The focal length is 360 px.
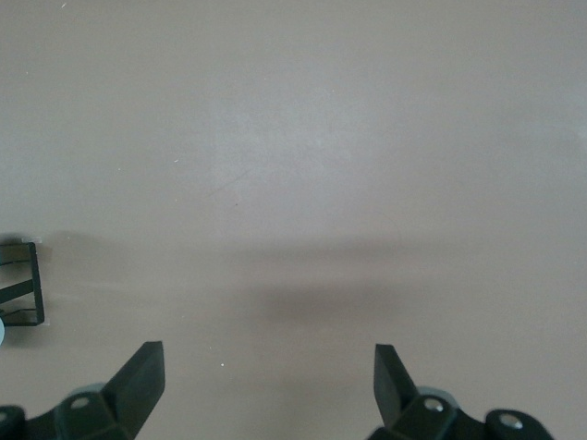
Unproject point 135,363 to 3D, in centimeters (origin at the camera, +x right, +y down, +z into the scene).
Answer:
(-5.8, 5.2, 13.0)

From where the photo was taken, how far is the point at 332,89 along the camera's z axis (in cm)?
52.7

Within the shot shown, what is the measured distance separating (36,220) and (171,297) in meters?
0.24

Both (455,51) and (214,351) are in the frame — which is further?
(214,351)

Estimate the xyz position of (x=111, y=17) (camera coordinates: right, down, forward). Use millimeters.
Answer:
(-268, -298, 524)

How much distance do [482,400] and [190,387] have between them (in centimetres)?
47.2

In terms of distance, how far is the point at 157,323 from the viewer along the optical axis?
569 millimetres

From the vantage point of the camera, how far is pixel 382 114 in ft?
1.74

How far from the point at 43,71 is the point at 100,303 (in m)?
0.36

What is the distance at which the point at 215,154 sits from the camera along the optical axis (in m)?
0.54

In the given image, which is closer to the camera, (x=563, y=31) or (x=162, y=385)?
(x=162, y=385)

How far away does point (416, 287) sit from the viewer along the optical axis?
1.818ft

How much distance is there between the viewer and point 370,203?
0.54 meters

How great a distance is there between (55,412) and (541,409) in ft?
2.32

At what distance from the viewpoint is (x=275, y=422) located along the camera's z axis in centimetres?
58.1

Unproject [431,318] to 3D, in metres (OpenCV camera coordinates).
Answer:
(0.217, 0.155, 0.558)

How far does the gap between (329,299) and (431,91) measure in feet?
1.14

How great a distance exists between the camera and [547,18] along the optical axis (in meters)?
0.51

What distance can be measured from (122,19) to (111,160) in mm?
206

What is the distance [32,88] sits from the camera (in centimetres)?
53.7

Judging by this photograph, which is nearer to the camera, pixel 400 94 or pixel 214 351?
pixel 400 94
